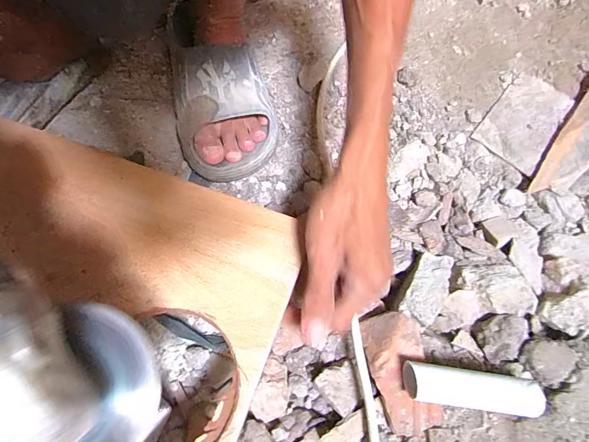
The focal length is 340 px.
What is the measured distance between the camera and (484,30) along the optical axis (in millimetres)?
555

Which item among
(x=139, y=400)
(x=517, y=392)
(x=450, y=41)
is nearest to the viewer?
(x=139, y=400)

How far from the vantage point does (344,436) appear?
31.6cm

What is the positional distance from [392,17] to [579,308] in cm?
34.5

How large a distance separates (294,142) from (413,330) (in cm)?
27.1

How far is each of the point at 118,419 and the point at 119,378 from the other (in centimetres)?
2.1

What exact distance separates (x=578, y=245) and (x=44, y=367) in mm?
507

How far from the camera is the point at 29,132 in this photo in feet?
1.126

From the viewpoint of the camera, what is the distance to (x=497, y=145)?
0.467 metres

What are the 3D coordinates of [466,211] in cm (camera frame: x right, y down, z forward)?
(21.3, -1.1, 42.4)

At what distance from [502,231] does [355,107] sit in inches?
10.27

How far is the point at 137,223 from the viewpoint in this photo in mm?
314

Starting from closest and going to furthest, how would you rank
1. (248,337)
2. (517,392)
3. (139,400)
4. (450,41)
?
(139,400) → (248,337) → (517,392) → (450,41)

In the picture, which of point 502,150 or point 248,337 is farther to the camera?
point 502,150

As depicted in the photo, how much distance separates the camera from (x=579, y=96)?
19.63 inches

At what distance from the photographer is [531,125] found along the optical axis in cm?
48.1

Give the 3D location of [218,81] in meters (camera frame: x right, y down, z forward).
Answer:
(-0.091, -0.167, 0.409)

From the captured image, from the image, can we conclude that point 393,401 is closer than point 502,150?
Yes

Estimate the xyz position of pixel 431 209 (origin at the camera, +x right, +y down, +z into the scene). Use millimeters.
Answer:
(171, -14, 427)

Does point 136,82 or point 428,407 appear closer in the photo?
point 428,407

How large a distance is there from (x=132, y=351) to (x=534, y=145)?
52.8 centimetres

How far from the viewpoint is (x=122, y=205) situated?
12.69 inches

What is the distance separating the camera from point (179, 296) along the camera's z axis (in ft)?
0.936
